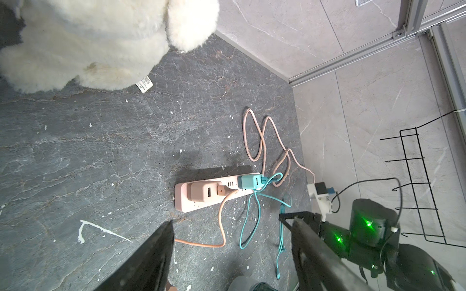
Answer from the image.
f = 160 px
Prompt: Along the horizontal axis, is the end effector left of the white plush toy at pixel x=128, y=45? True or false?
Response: False

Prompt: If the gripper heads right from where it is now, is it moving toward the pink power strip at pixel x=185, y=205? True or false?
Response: False

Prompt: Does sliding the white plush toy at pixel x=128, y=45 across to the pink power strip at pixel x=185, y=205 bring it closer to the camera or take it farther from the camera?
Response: Farther

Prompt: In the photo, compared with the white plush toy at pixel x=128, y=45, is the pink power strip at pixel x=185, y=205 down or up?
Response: Down

